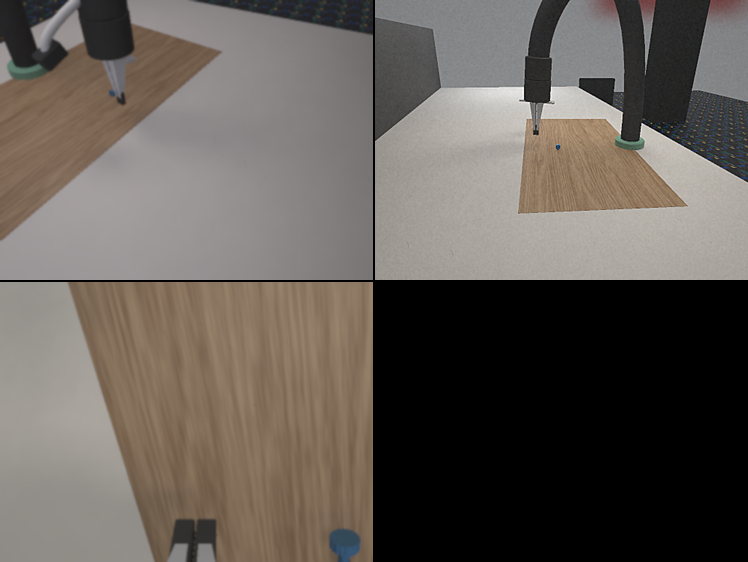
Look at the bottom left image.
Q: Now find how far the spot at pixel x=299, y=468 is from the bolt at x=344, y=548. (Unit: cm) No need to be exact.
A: 4 centimetres.
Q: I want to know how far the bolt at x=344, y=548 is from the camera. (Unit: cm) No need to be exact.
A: 16 centimetres.
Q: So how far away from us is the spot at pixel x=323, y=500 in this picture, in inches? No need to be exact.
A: 7 inches.
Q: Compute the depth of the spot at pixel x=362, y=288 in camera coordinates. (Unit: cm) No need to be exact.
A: 13 centimetres.
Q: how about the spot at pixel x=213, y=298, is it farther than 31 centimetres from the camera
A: No.
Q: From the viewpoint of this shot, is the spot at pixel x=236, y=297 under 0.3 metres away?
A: Yes.
